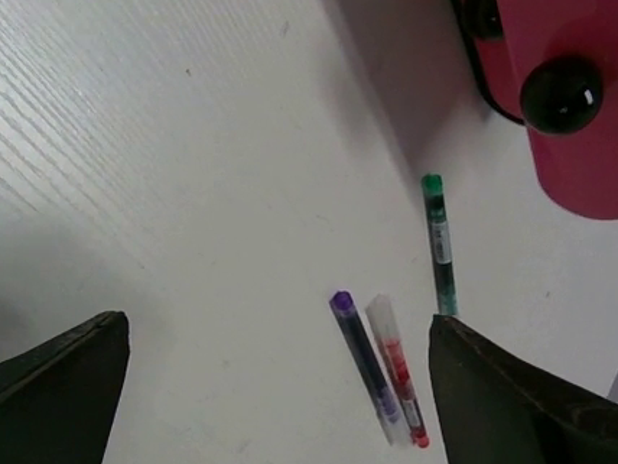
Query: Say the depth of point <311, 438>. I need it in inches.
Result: Somewhere near 12.1 inches.
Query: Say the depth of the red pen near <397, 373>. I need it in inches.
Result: Somewhere near 13.8 inches.
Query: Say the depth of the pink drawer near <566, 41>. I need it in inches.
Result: Somewhere near 8.8 inches.
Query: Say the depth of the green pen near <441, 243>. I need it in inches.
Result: Somewhere near 14.0 inches.
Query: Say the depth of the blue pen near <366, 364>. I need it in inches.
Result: Somewhere near 12.7 inches.
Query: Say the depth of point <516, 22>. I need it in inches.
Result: Somewhere near 9.0 inches.
